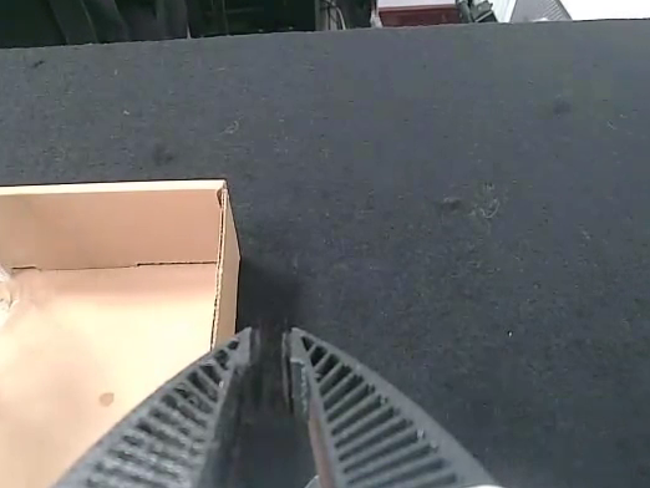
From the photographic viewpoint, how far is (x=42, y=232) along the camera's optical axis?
0.844 ft

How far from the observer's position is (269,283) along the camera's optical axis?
262 mm

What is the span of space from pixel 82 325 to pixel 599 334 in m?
0.229

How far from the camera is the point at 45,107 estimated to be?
13.54 inches

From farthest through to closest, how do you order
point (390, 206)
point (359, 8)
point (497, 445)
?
point (359, 8) → point (390, 206) → point (497, 445)

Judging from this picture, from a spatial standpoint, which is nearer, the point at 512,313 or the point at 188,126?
the point at 512,313

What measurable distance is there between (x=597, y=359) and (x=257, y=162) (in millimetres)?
188

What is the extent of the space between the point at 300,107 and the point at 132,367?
0.572 ft

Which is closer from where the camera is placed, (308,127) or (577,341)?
(577,341)

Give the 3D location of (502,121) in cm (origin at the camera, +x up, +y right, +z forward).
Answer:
(6.8, 9.8, 31.8)

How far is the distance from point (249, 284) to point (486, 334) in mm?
107

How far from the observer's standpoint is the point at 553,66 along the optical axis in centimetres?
34.5

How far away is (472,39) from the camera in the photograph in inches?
14.36

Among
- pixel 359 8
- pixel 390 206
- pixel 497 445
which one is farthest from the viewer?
pixel 359 8

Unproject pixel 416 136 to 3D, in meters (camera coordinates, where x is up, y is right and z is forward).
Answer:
(0.059, 0.050, 0.314)

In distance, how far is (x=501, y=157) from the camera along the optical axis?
0.302m

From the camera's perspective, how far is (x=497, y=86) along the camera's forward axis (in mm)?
337

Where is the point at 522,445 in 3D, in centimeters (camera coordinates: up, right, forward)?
(-7.5, 7.4, 21.4)

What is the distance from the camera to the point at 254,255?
0.272 metres

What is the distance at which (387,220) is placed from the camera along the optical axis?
27.9cm

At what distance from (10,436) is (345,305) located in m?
0.152

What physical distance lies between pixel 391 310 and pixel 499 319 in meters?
0.046

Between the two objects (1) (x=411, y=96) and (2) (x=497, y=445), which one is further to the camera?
(1) (x=411, y=96)
